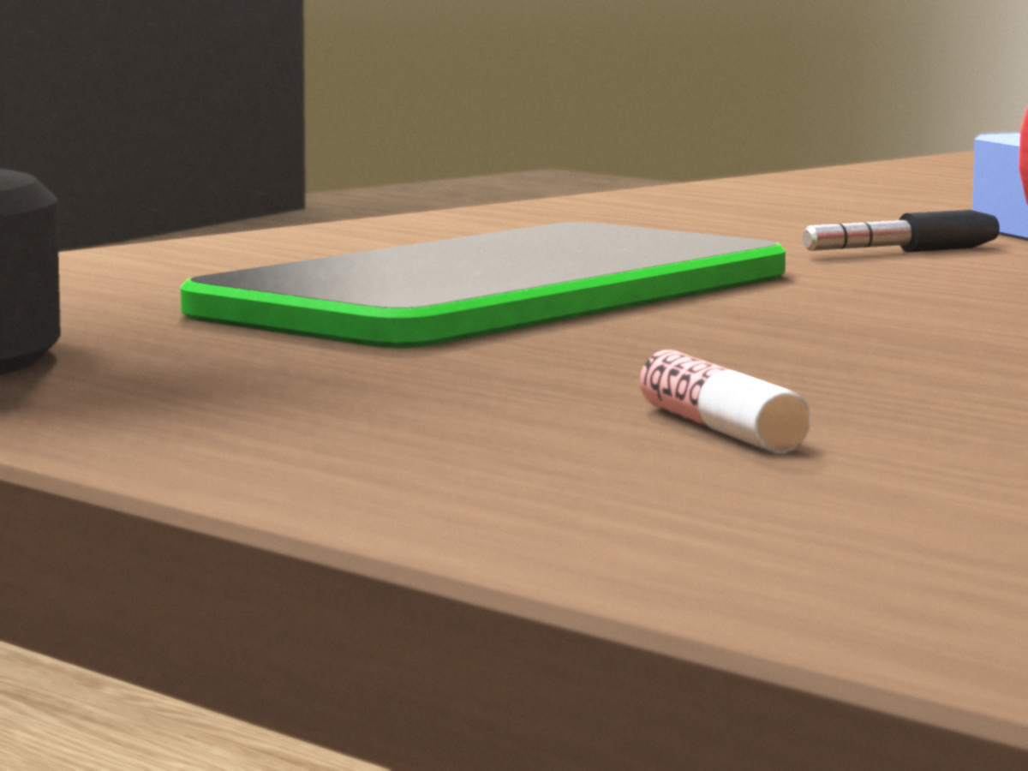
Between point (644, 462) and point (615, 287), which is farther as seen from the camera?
point (615, 287)

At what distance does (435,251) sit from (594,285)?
0.184 feet

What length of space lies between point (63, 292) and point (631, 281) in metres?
0.13

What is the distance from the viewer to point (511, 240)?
0.66 m

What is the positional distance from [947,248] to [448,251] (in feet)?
0.47

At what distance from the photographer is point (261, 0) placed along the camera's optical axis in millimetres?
5782

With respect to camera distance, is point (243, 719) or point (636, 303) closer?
point (243, 719)

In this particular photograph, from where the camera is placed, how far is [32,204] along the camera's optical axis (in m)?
0.53

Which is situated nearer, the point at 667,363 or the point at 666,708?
the point at 666,708

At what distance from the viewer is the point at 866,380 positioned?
52.6 centimetres

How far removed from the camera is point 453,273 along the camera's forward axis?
1.992 feet

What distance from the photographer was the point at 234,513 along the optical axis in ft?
1.36

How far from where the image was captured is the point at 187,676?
16.42 inches

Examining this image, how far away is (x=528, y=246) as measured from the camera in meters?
0.65

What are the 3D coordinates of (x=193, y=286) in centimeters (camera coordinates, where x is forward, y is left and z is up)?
(59.2, 6.8, 2.1)

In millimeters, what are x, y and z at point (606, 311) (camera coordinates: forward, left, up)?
(607, -20, 16)

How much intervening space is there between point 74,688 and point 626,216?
1747 millimetres
